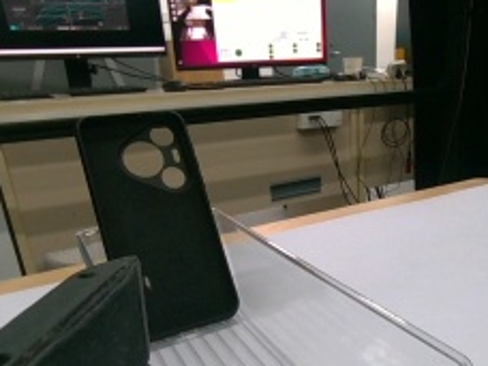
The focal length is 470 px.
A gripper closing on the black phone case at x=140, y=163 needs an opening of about 78 millimeters.
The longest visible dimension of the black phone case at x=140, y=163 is 164 millimeters.
